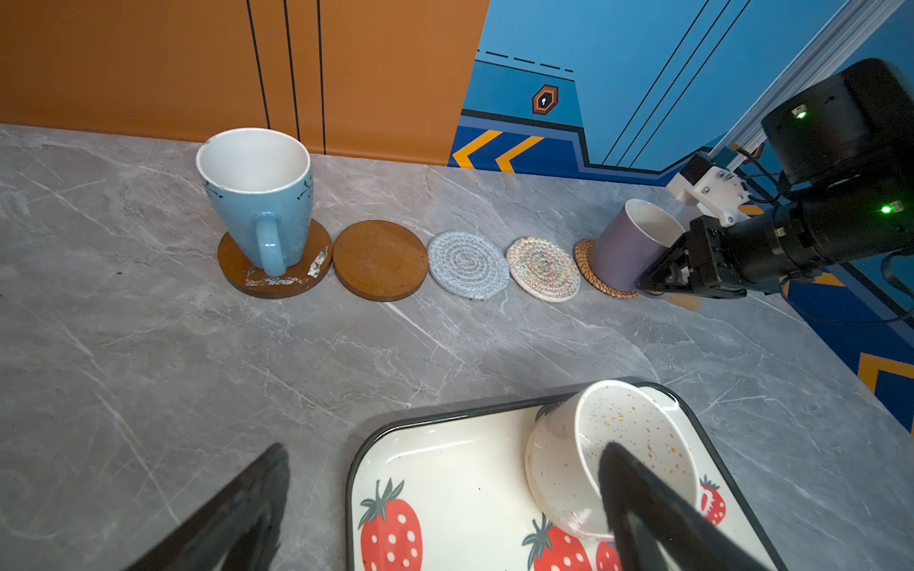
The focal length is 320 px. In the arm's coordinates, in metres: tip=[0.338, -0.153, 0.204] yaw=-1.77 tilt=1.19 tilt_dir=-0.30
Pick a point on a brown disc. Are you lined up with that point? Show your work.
Brown disc: pixel (379, 252)
Where the gripper would land if lowered straight down: (376, 531)
Offset right in the picture: about -0.031 m
Offset up in the picture: about 0.245 m
Picture right, in the arm's axes = (cos(yaw), sin(yaw)) = (cos(-1.77), sin(-1.77)) = (-0.198, -0.980)
Picture up, in the arm's axes = (-sin(yaw), cos(yaw)) = (0.980, -0.198)
Move = offset right * picture right + offset up * picture up = -0.031 * (-0.198, -0.980) + 0.245 * (0.980, -0.198) = (0.246, -0.018) m
New position = tip + move = (0.338, -0.153) + (0.246, -0.018) = (0.584, -0.171) m
Distance to move = sqrt(0.246^2 + (-0.018)^2) = 0.247 m
Lined up (within 0.02 m)? 0.247 >= 0.02, so no
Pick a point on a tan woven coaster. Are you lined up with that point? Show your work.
Tan woven coaster: pixel (582, 248)
Where the gripper would land if lowered straight down: (376, 531)
Offset right in the picture: about 0.261 m
Offset up in the picture: about 0.324 m
Picture right, in the arm's axes = (cos(yaw), sin(yaw)) = (cos(-1.77), sin(-1.77)) = (-0.198, -0.980)
Picture up, in the arm's axes = (-sin(yaw), cos(yaw)) = (0.980, -0.198)
Move = offset right * picture right + offset up * picture up = 0.261 * (-0.198, -0.980) + 0.324 * (0.980, -0.198) = (0.266, -0.320) m
New position = tip + move = (0.338, -0.153) + (0.266, -0.320) = (0.604, -0.473) m
Distance to move = sqrt(0.266^2 + (-0.320)^2) = 0.416 m
Lined up (within 0.02 m)? 0.416 >= 0.02, so no
